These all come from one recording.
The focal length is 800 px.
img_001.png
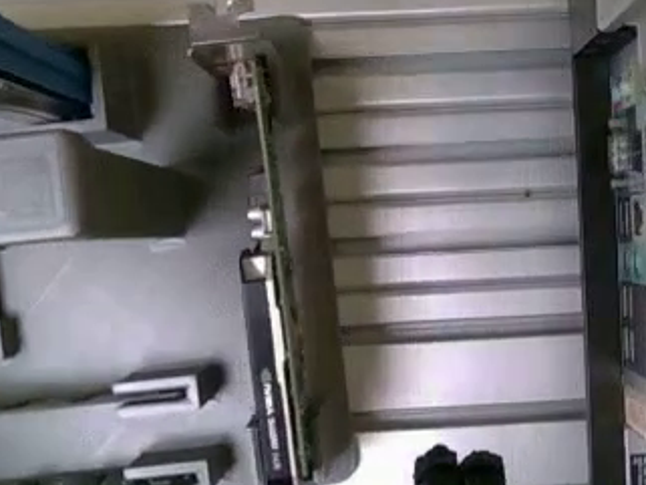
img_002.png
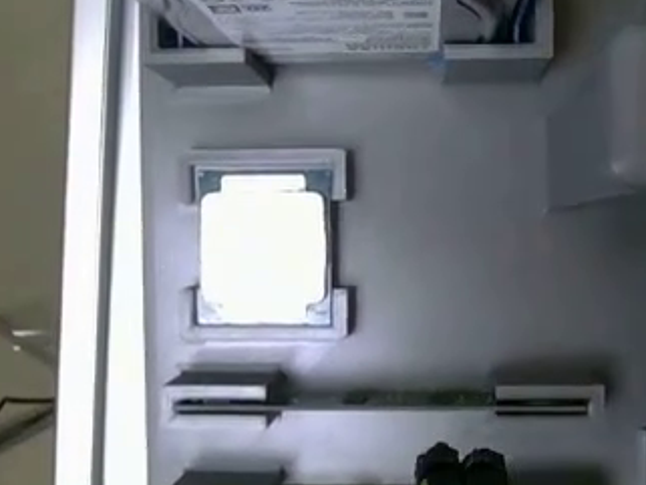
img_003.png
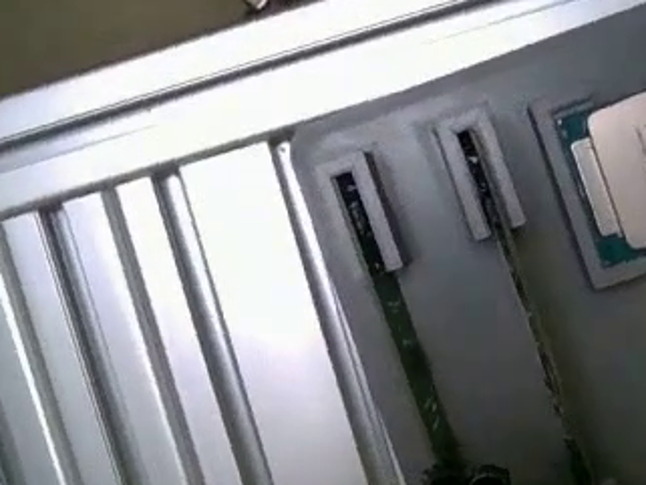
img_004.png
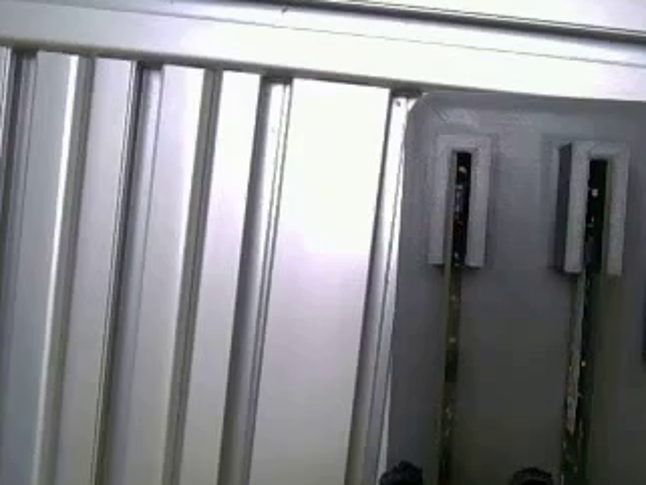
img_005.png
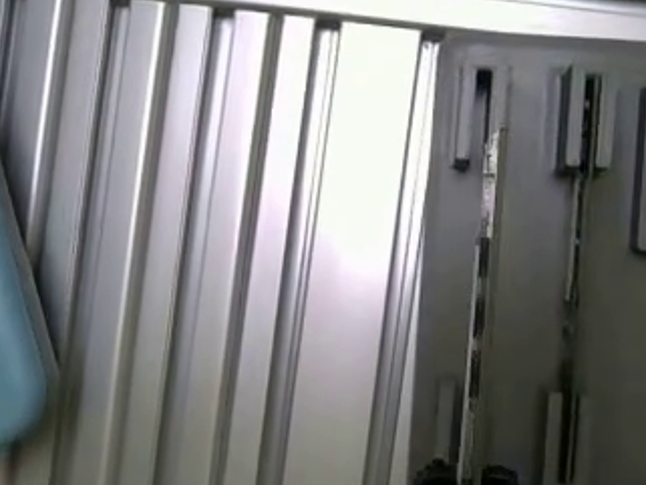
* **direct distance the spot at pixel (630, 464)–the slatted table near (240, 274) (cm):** 15.7
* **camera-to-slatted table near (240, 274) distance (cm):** 30.0
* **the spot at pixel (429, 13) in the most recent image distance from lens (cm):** 29.0
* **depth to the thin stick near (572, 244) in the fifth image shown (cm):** 26.8
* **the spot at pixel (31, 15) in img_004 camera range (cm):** 25.2
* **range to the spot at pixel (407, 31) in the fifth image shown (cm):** 29.2
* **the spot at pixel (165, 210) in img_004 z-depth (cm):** 25.0
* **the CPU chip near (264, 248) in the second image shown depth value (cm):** 26.8
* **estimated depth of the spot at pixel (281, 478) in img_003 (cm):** 25.7
